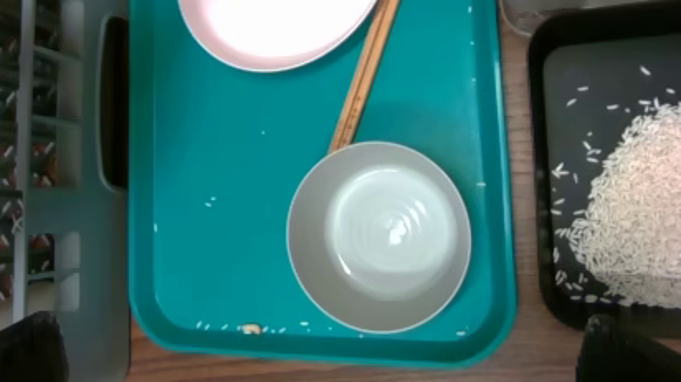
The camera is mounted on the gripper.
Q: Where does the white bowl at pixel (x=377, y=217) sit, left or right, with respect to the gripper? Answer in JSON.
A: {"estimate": "right"}
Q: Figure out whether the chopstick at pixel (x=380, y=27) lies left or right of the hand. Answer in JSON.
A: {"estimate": "right"}
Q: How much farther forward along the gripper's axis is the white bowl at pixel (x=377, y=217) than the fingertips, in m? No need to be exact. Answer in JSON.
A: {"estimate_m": 0.26}
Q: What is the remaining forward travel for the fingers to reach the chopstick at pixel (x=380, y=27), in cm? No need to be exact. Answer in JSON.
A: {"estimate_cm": 33}
